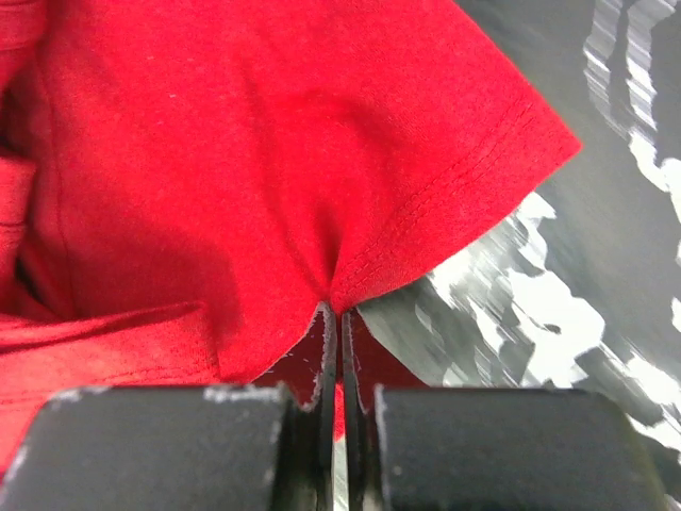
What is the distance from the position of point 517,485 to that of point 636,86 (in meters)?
0.138

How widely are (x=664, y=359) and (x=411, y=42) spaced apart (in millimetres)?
146

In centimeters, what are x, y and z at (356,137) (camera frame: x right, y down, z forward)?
(0.4, -4.0, 13.5)

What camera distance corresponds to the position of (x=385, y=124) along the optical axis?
131mm

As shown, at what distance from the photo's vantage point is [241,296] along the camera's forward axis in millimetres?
154

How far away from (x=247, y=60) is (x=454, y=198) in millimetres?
78

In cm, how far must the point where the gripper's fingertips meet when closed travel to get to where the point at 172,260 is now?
6.4

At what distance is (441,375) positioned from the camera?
0.529 feet

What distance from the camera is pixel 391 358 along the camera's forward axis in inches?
3.76

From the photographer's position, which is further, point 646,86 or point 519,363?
point 519,363

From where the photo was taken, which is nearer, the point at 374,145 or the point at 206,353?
the point at 374,145

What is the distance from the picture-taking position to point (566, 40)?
0.395 ft

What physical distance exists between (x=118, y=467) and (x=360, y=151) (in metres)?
0.119

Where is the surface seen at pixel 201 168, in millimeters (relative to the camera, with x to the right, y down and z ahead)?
(-48, -31, 139)

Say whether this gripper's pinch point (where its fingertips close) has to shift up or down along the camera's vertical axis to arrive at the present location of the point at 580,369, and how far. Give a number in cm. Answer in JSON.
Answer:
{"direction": "down", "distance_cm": 2.3}

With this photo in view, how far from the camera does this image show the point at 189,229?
5.79 inches

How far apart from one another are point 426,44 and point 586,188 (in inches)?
2.72

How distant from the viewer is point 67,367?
0.148 metres

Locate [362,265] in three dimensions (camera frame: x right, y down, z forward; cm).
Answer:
(0.6, 0.2, 14.0)

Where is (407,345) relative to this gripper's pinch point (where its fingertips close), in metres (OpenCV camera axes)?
(0.025, 0.013, 0.008)

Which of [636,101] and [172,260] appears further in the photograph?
[172,260]

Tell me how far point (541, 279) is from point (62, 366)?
17.3cm

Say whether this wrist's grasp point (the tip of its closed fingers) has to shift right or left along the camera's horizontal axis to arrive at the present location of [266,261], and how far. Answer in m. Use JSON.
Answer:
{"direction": "left", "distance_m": 0.026}

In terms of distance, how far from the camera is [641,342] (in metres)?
0.152

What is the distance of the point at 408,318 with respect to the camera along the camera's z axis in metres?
0.154
